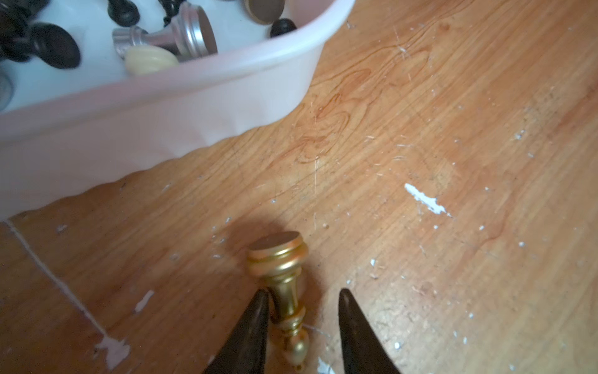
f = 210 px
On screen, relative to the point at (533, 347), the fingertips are higher.
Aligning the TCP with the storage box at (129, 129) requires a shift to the left.
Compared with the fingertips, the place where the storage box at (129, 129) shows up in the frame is higher.
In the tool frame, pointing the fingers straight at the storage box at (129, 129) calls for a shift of 0.058 m to the left and 0.071 m up.
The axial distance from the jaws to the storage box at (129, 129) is 0.007 m.
